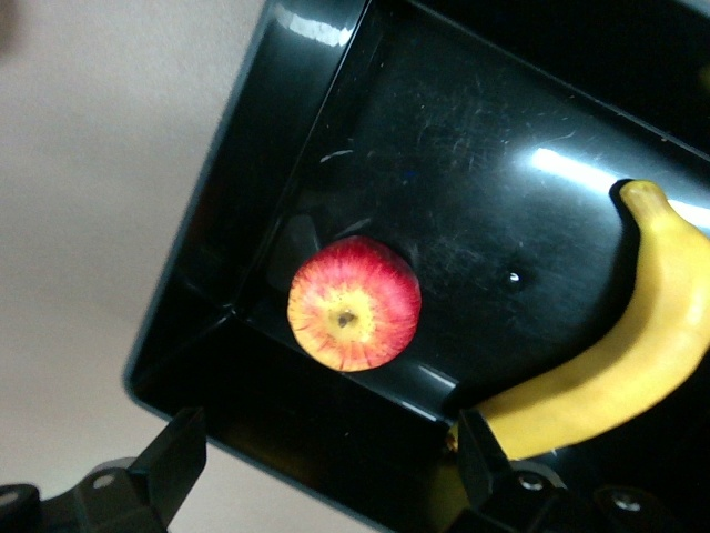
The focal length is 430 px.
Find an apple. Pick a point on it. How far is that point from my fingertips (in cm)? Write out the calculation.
Where the fingertips would meet: at (331, 433), depth: about 16.4 cm
Apple: at (355, 301), depth: about 21.1 cm
Forward = object depth - fingertip depth = 21.1 - 16.4 = 4.7 cm
Right of the fingertips: about 0.9 cm
Down from the fingertips: about -4.7 cm
Straight-line distance = sqrt(forward^2 + right^2 + down^2) = sqrt(4.7^2 + 0.9^2 + (-4.7)^2) = 6.7 cm
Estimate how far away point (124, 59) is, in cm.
26.4
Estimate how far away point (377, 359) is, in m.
0.219
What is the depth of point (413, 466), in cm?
24.9
